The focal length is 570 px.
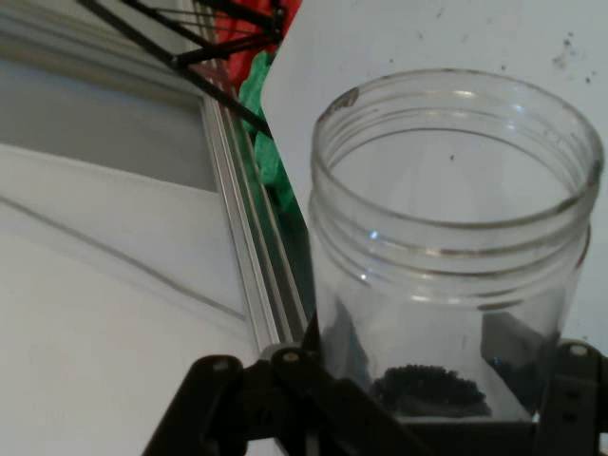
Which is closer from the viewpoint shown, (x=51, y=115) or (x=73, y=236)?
(x=73, y=236)

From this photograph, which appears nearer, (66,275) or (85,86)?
(66,275)

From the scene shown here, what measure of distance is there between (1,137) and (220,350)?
17.15 inches

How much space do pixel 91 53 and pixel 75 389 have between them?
0.64 m

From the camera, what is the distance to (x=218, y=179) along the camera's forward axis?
95.2 cm

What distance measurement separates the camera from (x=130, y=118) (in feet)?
3.30

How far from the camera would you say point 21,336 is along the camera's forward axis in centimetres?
62.1

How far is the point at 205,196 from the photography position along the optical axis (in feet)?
3.11

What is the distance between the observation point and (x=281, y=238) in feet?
2.69

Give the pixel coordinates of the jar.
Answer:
[451, 256]

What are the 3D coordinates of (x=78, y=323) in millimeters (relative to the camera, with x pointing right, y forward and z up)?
(-259, 664, -110)

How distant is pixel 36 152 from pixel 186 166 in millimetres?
237

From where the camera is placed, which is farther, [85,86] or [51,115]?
[85,86]

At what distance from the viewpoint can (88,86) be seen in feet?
3.32

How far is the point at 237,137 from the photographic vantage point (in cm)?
99.1

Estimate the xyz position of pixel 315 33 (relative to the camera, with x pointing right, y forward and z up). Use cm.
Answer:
(1.4, 70.6, 23.8)

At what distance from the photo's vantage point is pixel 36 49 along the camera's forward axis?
97.3 centimetres

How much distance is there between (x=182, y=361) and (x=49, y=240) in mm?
229
